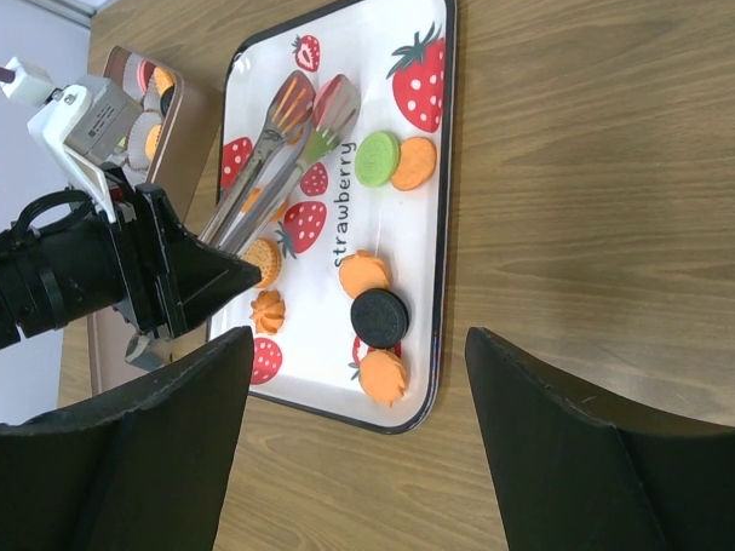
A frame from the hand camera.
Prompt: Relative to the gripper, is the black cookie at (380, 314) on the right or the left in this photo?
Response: right

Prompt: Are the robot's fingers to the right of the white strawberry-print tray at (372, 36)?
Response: nope

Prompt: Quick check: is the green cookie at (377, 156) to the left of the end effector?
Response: nope

